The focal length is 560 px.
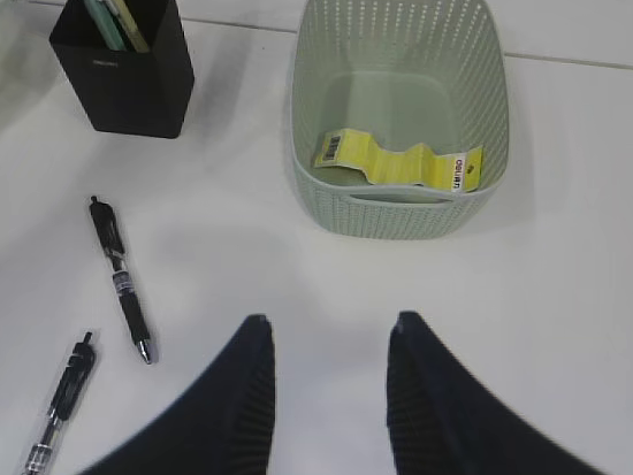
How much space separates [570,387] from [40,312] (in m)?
0.377

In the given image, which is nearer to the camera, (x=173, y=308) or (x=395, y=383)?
(x=395, y=383)

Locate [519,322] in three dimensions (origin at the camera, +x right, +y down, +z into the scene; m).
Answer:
(0.149, 0.062, 0.414)

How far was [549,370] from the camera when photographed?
1.301 ft

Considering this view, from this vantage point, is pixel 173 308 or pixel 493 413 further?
pixel 173 308

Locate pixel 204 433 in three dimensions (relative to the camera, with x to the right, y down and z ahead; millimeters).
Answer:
(-15, 26, 77)

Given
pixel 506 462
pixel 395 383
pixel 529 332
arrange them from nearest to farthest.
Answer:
1. pixel 506 462
2. pixel 395 383
3. pixel 529 332

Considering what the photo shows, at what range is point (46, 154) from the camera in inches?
19.09

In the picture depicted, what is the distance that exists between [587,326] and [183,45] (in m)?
0.388

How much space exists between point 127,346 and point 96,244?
8.9cm

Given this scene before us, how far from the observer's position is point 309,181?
0.368 meters

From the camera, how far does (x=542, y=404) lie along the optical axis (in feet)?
1.266

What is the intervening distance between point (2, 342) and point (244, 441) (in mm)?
387

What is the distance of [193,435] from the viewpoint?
7.6 centimetres

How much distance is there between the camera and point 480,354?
1.320 feet

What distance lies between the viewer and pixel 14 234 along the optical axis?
45.0cm

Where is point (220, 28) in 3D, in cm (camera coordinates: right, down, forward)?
(-9.5, -20.7, 55.5)

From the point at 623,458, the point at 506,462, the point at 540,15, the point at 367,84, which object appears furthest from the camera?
the point at 540,15

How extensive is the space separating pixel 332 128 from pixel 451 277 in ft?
0.553

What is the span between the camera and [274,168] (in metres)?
0.479

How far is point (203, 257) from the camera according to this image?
1.443 feet

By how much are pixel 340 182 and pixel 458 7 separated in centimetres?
17.8
